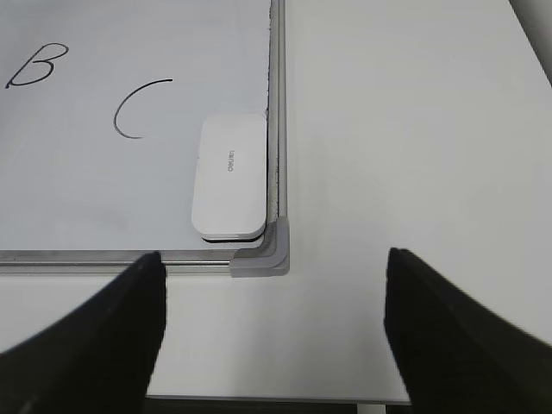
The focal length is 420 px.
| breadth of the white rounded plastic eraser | 5.9 centimetres |
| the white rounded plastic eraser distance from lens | 33.9 centimetres |
